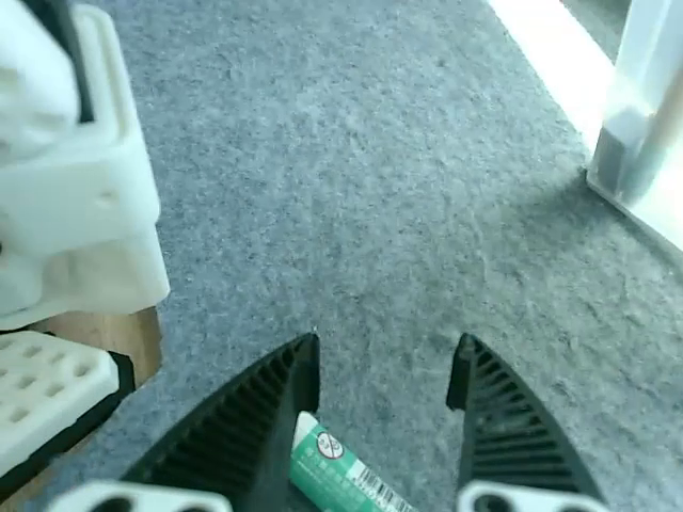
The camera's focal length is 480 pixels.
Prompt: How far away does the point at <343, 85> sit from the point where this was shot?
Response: 0.280m

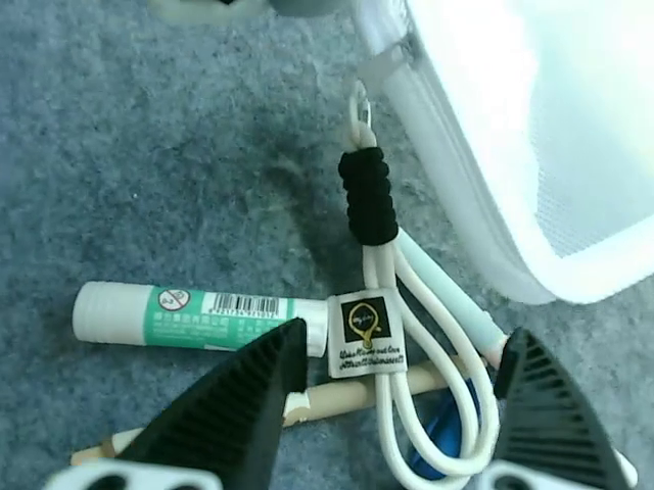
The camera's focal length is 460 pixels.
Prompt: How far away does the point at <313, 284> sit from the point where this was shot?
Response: 0.175m

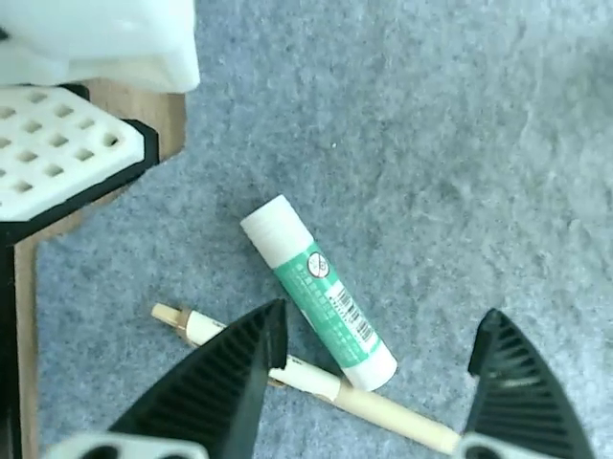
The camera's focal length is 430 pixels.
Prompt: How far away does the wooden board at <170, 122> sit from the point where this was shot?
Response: 0.165m

